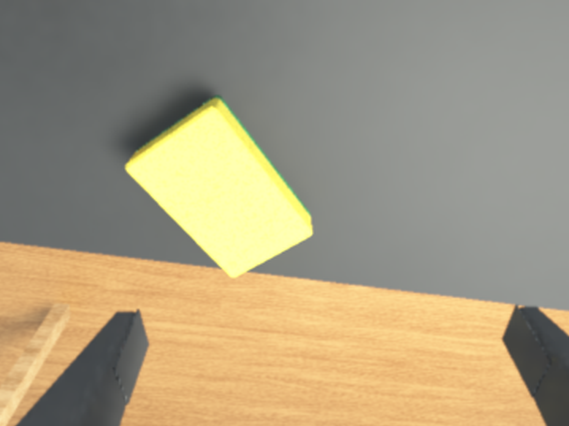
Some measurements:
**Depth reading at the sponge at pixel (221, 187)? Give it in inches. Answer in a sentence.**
In camera coordinates, the sponge at pixel (221, 187) has a depth of 11.3 in.

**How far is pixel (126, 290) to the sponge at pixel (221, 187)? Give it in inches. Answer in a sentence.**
The Euclidean distance from pixel (126, 290) to the sponge at pixel (221, 187) measures 53.3 in.

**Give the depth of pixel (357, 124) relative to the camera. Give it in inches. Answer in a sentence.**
From the viewpoint of this photo, pixel (357, 124) is 11.5 in away.

